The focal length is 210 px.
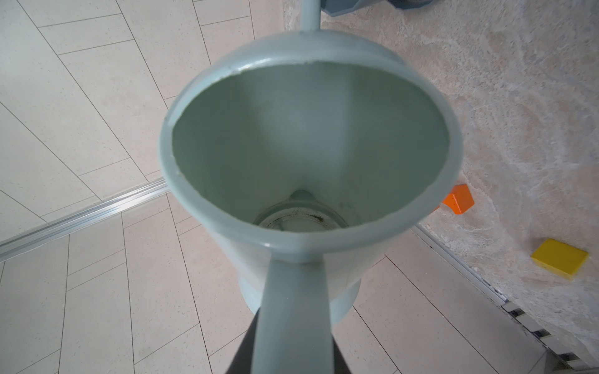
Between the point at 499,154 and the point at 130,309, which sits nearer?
the point at 499,154

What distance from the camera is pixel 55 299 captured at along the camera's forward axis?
0.423 meters

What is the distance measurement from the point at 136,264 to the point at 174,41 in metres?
0.460

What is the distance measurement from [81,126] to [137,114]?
10.3 centimetres

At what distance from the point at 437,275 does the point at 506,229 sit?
0.548 feet

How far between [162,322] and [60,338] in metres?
0.185

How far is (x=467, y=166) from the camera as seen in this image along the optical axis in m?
0.276

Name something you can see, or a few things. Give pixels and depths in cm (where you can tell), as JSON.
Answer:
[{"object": "yellow block", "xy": [560, 257]}, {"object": "orange block", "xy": [459, 199], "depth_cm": 27.9}]

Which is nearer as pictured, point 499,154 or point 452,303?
point 499,154

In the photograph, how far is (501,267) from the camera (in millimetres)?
288

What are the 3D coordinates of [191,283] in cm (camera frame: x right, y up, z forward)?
(-20.4, -16.7, 42.7)

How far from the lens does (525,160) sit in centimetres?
22.6

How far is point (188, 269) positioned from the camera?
0.448 m

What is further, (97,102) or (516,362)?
(97,102)

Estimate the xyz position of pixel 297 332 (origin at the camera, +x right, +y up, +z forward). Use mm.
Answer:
(1, -27, 44)

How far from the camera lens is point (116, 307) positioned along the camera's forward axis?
1.334 ft

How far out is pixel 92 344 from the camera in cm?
36.9

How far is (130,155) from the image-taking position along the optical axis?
1.704ft
